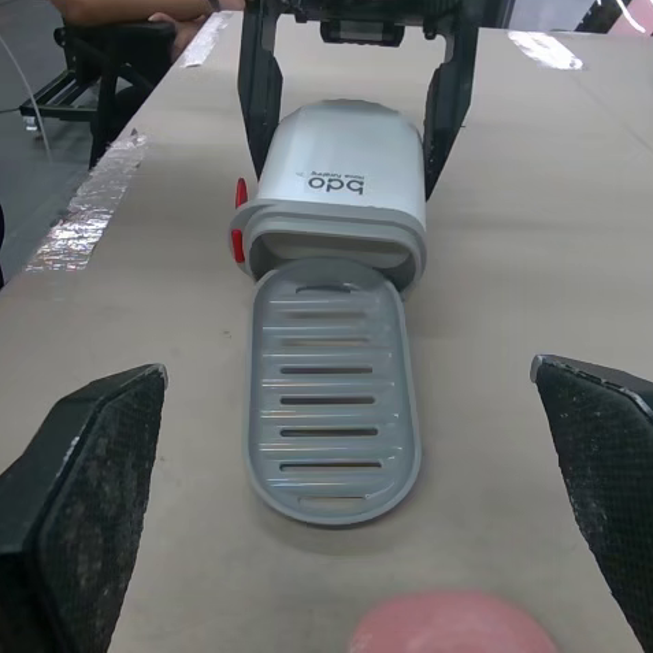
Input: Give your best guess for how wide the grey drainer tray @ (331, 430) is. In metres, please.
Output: ~0.057m
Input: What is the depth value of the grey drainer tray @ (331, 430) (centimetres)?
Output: ~18.2cm
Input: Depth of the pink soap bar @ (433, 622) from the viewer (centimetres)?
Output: ~13.4cm
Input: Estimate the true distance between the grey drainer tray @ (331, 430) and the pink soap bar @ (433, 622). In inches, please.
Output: ~2.6in
